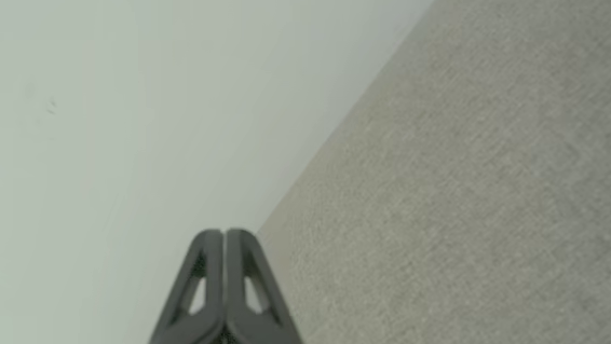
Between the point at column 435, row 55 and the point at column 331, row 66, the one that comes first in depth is the point at column 435, row 55.
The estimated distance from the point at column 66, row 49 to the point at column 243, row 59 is eight inches.
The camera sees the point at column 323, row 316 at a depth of thirteen inches.
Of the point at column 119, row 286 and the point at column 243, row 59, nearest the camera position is the point at column 243, row 59.
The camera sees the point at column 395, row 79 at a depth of sixteen inches.
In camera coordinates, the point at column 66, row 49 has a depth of twenty-two inches.
